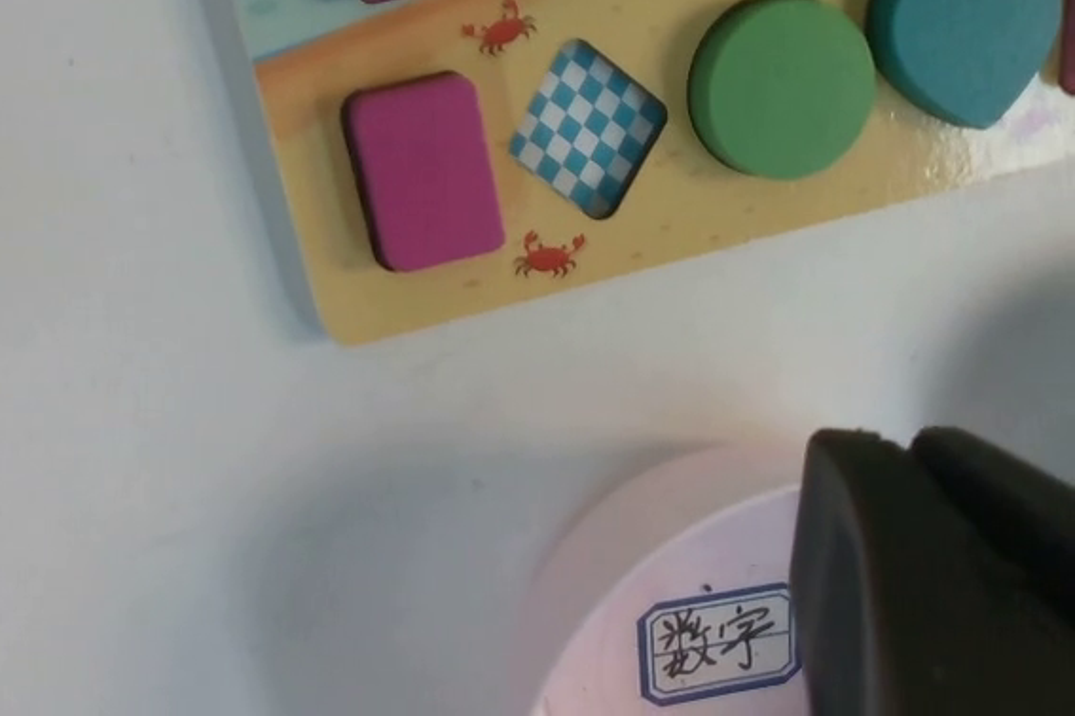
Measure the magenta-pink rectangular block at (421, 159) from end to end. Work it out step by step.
Physical span ≈ 3.3 cm
Edges: (404, 84), (445, 262)
Span in the image = √((445 - 404)² + (262 - 84)²) = 183 px
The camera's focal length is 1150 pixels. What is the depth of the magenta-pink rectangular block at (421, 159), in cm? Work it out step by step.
Distance from the camera = focal length · physical span / span in the image = 1150 · 3.3 / 183 = 20.7 cm
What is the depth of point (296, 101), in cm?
20.4
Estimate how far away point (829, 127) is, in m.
0.226
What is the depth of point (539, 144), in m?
0.219
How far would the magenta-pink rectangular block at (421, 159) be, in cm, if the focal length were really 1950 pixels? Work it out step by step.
Distance from the camera = focal length · physical span / span in the image = 1950 · 3.3 / 183 = 35.2 cm
